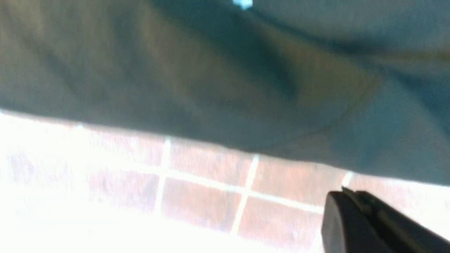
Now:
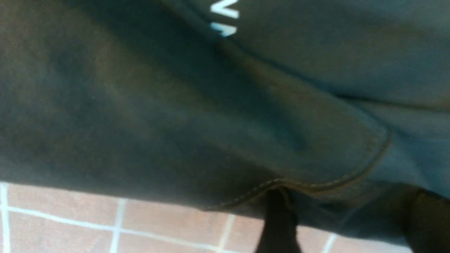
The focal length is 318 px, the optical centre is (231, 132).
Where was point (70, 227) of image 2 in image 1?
[127, 169]
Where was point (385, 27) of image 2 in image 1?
out of view
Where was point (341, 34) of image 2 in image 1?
out of view
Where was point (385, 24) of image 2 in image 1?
out of view
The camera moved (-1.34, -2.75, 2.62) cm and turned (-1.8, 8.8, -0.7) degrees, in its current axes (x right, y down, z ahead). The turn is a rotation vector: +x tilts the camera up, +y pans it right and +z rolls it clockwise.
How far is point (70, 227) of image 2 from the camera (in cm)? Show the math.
Same point in image 1: (127, 169)
Lens distortion: small
Without the rotation = (127, 169) rotated by (1.8, -8.8, 0.7) degrees = (70, 159)
Shift in y = 159 - 227 = -68 px
Pixels from centre = 159 - 132 = 27 px
Depth = (focal length × move down - pixels from centre × move ahead) / shift = (318 × (-2.75) - 27 × 2.62) / (-68) = (-874.5 - 70.74) / (-68) = -945.24 / (-68) = 13.9 cm
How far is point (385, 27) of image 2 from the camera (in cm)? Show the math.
Same point in image 1: out of view, so can't triangulate
Depth ≈ 9.6 cm
